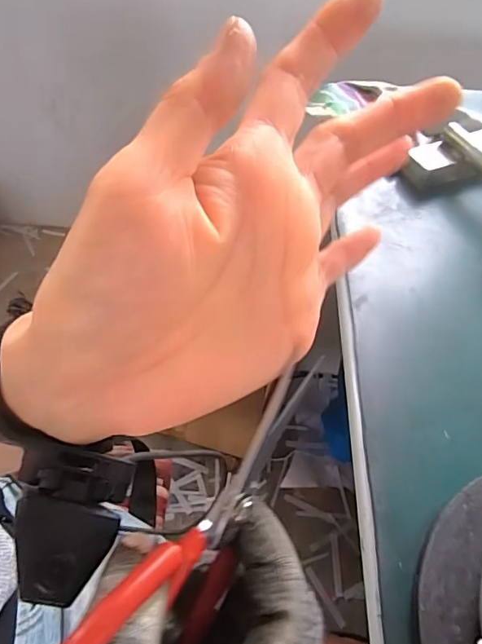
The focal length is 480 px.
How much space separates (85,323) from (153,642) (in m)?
0.09

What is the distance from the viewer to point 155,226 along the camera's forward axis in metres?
0.12

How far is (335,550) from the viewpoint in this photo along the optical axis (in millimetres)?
977

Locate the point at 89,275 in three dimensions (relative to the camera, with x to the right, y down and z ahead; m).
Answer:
(-0.039, -0.012, 0.118)

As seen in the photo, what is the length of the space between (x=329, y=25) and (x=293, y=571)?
18.1 cm

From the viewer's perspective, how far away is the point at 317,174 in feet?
0.52

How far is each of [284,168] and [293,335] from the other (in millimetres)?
54

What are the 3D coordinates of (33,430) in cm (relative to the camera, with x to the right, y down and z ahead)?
(-7.6, 3.8, 17.2)

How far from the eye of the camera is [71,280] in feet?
0.39

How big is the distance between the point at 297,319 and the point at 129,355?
5.7cm

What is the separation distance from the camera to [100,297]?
120 millimetres

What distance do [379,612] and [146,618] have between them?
0.667 ft

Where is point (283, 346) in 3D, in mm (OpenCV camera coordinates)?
(13, 7, 159)

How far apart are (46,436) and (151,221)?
99 mm

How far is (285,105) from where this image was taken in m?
0.14

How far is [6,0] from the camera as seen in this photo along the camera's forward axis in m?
1.10

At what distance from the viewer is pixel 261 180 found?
138 millimetres

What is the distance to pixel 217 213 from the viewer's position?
5.13 inches
